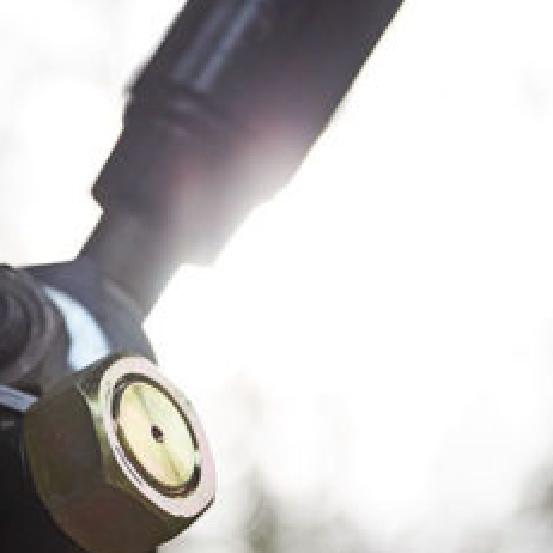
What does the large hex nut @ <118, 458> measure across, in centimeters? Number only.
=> 5.0
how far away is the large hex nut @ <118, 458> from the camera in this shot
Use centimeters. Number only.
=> 66.4
